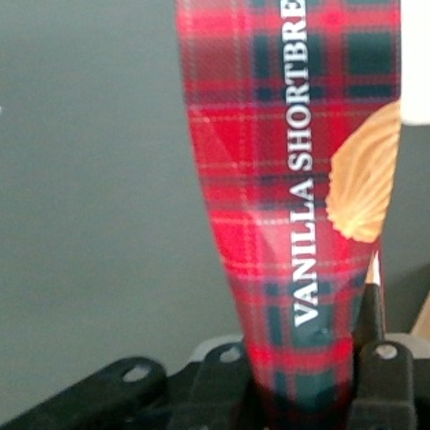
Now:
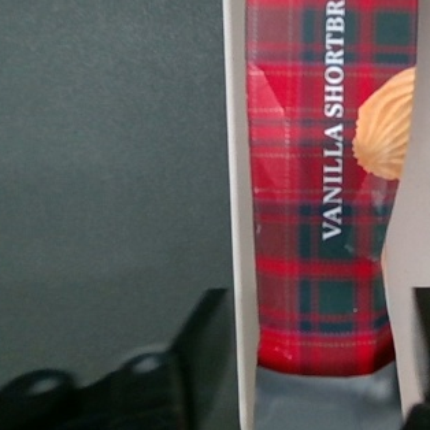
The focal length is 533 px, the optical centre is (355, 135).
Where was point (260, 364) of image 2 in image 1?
moved
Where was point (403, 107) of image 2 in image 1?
moved
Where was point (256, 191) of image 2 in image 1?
moved
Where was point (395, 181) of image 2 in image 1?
moved
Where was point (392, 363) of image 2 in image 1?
moved
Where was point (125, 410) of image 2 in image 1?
on the gripper
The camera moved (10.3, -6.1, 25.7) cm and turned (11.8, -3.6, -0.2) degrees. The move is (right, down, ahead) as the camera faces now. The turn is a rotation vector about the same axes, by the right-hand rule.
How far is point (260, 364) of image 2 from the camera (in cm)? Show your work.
Match in image 1: it moved, so can't triangulate
Depth by eye ≈ 12.6 cm
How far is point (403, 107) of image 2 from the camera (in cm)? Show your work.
Match in image 1: it moved, so can't triangulate
Depth by eye ≈ 12.5 cm
